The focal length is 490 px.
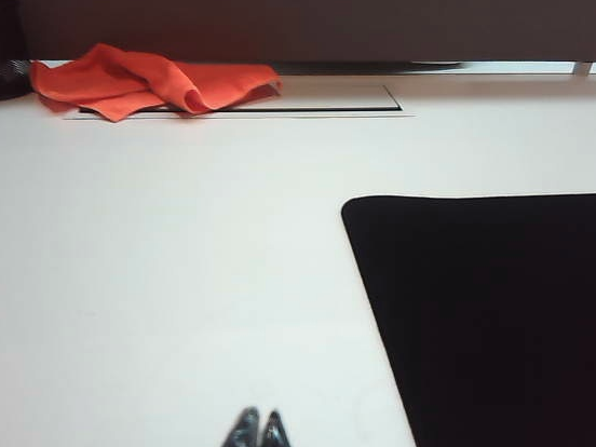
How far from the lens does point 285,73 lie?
0.703 metres

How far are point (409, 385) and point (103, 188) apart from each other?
0.304m

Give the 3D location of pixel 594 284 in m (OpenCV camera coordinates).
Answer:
(0.201, 0.041, 0.329)

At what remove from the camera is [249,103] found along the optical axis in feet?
1.982

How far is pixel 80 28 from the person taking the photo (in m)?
0.625

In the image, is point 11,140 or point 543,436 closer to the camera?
point 543,436

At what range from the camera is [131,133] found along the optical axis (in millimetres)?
521

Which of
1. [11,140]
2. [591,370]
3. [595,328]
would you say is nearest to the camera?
[591,370]

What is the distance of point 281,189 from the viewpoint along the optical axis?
1.417 feet

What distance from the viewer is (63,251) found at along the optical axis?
13.91 inches

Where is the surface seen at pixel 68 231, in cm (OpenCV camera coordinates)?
(-17.1, 0.6, 37.3)

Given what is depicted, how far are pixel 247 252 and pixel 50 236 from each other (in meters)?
0.146

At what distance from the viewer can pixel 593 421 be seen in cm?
24.2

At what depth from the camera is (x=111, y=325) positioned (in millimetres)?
295

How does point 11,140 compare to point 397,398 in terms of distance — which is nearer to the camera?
point 397,398

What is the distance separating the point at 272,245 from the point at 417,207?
130 millimetres

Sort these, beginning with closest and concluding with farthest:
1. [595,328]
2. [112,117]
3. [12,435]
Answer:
1. [12,435]
2. [595,328]
3. [112,117]

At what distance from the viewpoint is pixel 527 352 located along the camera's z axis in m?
0.278

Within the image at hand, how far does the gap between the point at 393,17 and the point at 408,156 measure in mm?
259

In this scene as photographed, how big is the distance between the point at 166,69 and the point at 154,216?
0.252 m

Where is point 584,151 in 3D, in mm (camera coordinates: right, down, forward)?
(301, -75, 512)

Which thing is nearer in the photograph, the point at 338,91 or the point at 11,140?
the point at 11,140

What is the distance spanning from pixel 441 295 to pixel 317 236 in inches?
4.08
